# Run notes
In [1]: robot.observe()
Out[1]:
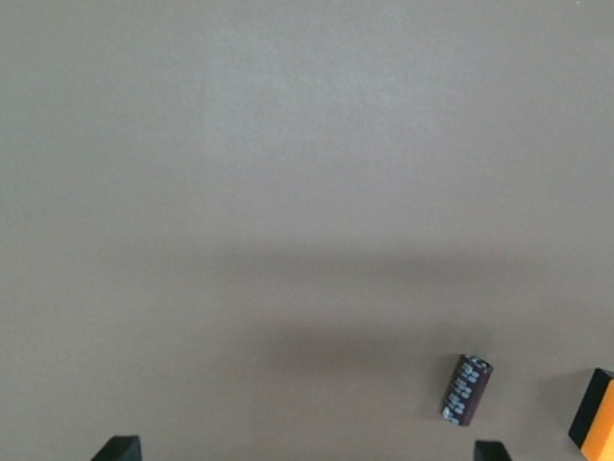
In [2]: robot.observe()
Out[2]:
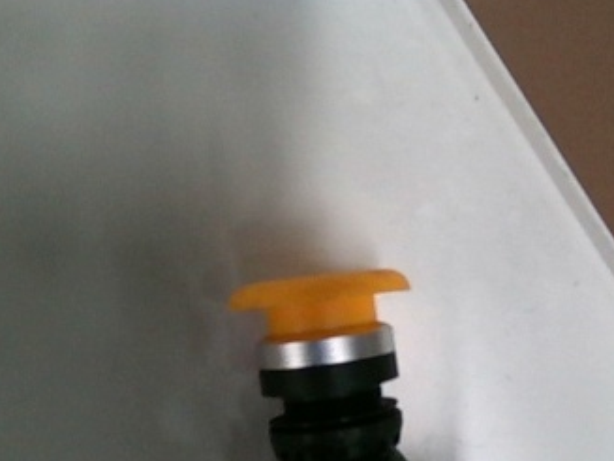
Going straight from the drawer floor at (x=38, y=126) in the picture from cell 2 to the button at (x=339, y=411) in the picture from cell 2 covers 0.094 m.
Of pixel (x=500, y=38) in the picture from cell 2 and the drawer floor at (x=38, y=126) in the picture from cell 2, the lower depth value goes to the drawer floor at (x=38, y=126) in the picture from cell 2.
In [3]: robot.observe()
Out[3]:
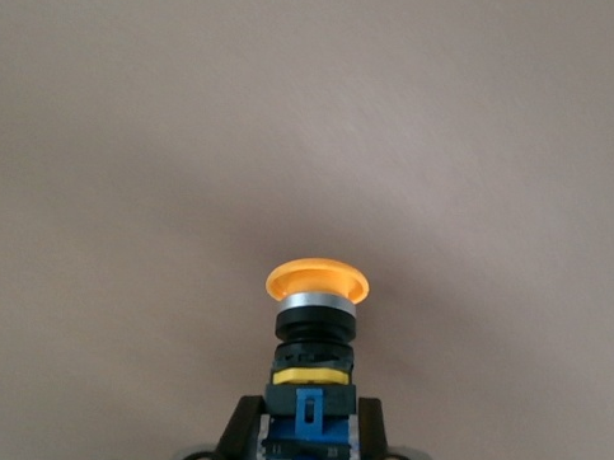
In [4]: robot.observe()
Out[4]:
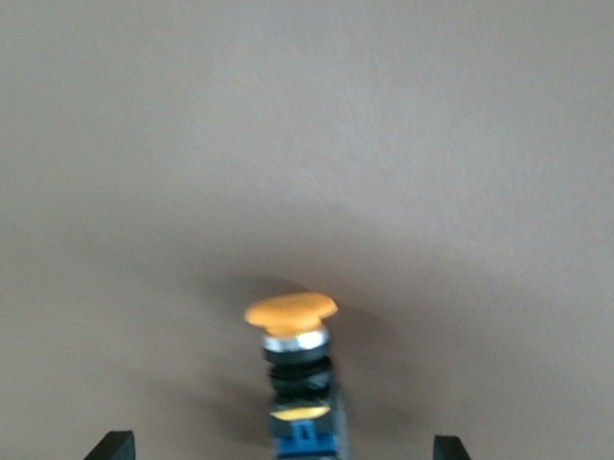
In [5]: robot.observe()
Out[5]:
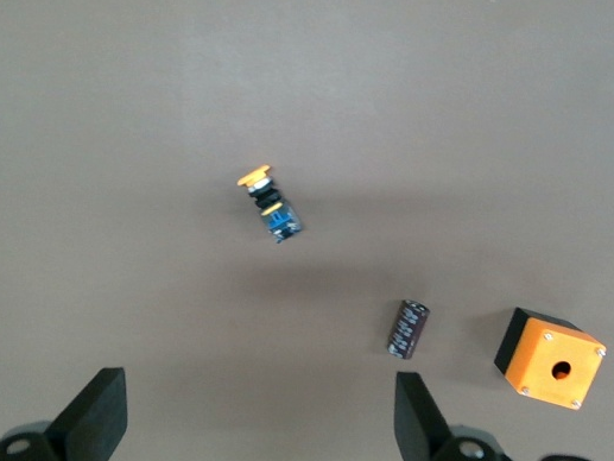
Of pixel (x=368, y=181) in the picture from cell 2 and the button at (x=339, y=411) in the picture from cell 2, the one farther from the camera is pixel (x=368, y=181) in the picture from cell 2.
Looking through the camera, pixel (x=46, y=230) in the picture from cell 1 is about 0.541 m away.
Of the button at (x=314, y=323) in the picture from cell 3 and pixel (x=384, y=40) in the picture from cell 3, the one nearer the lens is the button at (x=314, y=323) in the picture from cell 3.
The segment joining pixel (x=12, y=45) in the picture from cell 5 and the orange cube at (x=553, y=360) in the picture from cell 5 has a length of 0.666 m.
